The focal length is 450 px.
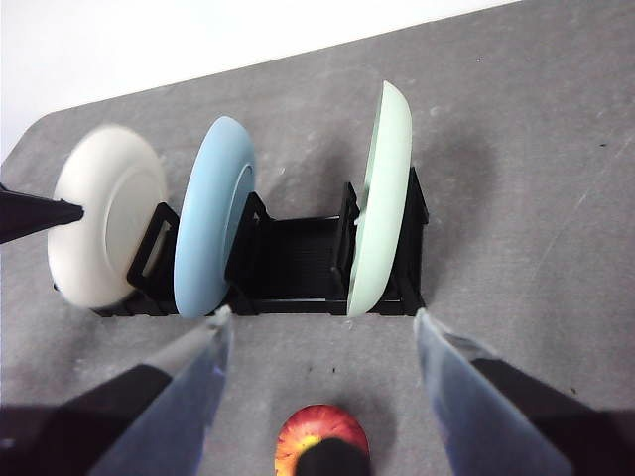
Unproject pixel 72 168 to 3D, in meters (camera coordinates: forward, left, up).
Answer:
(0.397, 0.223, 0.061)

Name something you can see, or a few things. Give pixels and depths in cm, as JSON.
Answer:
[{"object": "rack", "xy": [293, 262], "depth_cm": 49.8}, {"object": "apple", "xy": [319, 434], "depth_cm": 32.6}]

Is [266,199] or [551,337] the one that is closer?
[551,337]

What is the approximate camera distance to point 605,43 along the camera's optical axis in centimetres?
51.9

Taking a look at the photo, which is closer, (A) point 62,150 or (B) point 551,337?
(B) point 551,337

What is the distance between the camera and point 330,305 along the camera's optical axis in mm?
437

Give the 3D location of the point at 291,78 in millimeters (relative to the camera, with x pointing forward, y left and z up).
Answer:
(707, 54, 250)

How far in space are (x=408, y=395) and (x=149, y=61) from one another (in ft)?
2.39

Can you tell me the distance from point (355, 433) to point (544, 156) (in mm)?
334

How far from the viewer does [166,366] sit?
0.09m

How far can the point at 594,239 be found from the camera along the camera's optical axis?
39.8cm

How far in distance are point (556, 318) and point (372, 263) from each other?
0.18m

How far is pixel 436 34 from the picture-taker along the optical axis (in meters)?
0.64

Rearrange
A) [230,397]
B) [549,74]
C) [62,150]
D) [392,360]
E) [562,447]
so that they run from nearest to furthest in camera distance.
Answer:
[562,447], [392,360], [230,397], [549,74], [62,150]

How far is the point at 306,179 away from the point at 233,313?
19.3 centimetres

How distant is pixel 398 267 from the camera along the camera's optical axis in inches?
14.16

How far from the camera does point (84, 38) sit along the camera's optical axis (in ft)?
2.56

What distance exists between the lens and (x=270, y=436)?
1.317 ft
